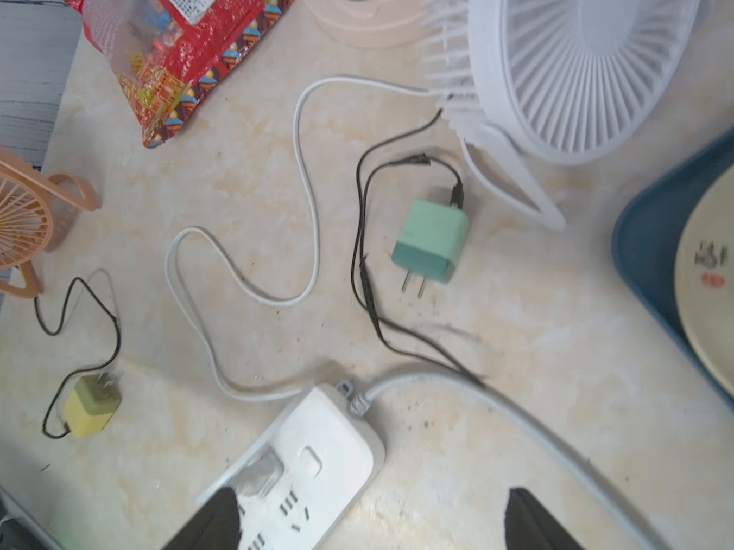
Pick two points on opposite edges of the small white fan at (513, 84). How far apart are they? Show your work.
Real size ~ 12.9 cm
Opposite edges: (430, 84), (668, 84)
Size in the image = 668 - 430 = 238 px
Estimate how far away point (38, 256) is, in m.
0.47
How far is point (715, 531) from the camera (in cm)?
18.9
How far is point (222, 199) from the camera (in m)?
0.36
